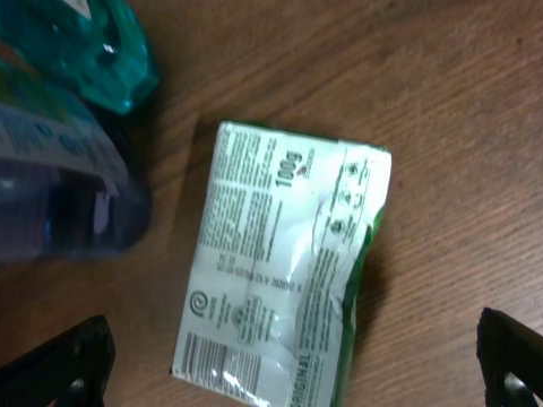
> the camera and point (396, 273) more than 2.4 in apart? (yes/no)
yes
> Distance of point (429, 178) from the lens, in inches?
I'd estimate 5.1 in.
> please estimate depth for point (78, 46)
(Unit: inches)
Estimated at 4.5 in.
